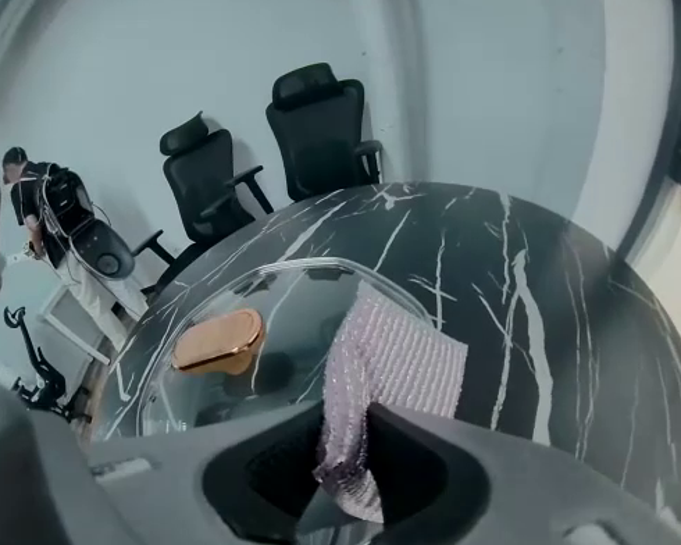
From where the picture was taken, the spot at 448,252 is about 9.6 inches away.
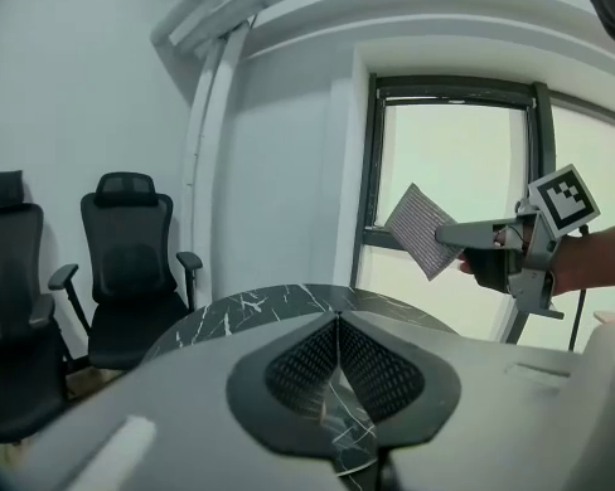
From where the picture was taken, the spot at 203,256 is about 37.6 inches away.
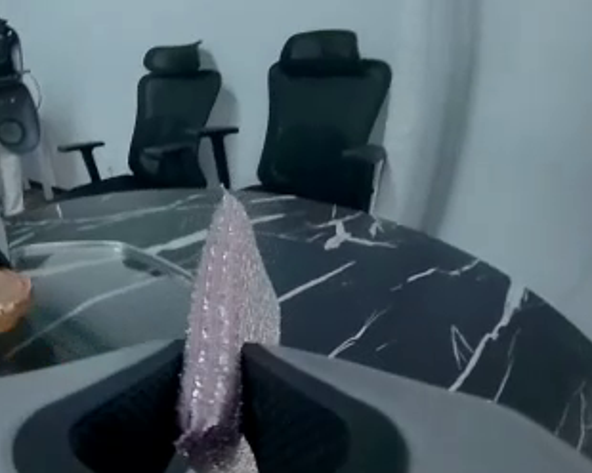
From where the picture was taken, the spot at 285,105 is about 45.3 inches away.
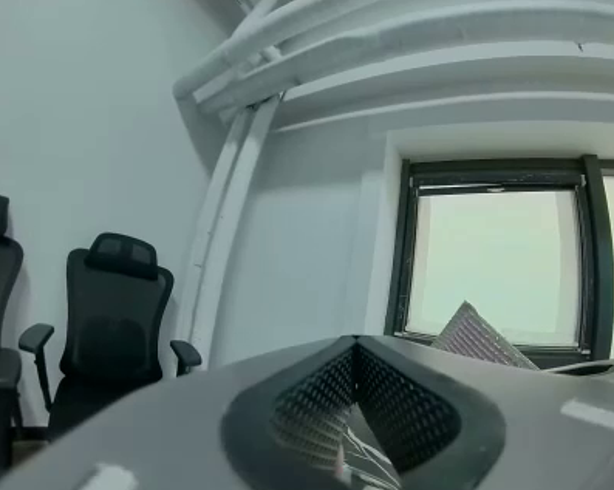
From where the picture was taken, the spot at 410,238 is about 40.7 inches away.
